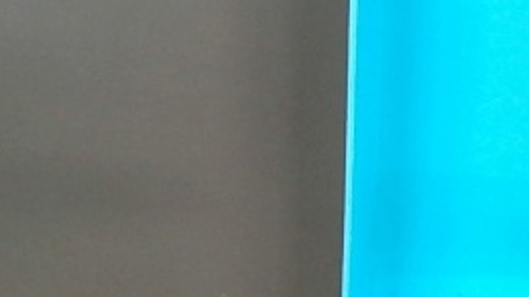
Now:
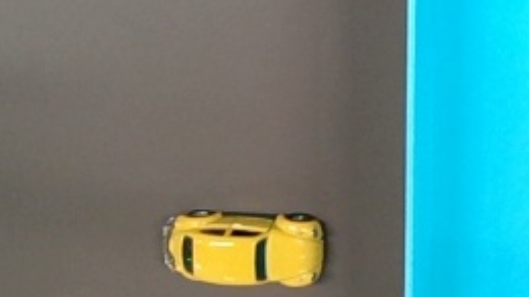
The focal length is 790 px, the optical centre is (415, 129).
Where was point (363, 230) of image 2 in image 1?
[307, 160]
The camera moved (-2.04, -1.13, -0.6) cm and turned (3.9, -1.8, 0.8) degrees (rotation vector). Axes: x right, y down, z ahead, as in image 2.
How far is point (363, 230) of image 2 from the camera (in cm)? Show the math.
In image 1: (307, 160)
Lens distortion: small
With the camera's turn undone = (307, 160) rotated by (-3.9, 1.8, -0.8) degrees = (333, 215)
Parallax in x = 333 - 363 = -30 px
Pixels from centre = 333 - 415 = -82 px
Depth = (focal length * move right - pixels from centre * move ahead) / parallax = (790 * (-2.04) - (-82) * (-0.6)) / (-30) = (-1611.6 - 49.2) / (-30) = -1660.8 / (-30) = 55.4 cm
